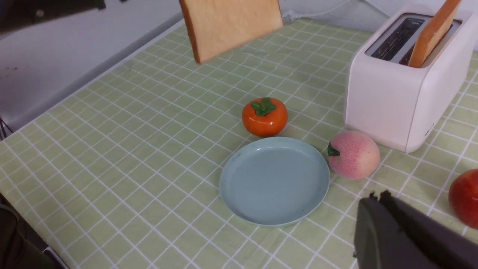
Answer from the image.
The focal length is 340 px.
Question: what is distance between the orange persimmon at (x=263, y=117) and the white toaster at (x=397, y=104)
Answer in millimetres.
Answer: Straight line: 231 mm.

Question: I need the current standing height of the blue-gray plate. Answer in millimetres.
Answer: It stands 17 mm high.

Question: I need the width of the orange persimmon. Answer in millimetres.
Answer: Around 88 mm across.

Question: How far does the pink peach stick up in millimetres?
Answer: It's 72 mm tall.

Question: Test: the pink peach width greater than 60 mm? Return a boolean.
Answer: True

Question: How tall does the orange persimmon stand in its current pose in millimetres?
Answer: It stands 65 mm high.

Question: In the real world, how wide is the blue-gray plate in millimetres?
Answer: Something like 186 mm.

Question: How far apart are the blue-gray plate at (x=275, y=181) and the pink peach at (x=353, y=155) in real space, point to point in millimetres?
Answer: I get 139 mm.

